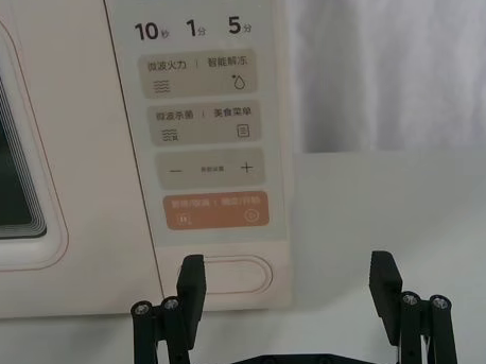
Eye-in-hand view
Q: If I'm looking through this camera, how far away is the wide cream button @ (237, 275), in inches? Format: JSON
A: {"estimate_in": 10.0}
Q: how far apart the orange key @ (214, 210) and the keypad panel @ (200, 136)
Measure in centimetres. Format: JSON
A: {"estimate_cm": 4.6}
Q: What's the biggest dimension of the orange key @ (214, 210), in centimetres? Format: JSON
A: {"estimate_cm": 5.8}
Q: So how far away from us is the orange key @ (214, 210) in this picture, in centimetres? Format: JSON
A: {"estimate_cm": 23.6}
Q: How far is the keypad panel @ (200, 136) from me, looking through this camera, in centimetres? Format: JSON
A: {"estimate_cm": 21.9}
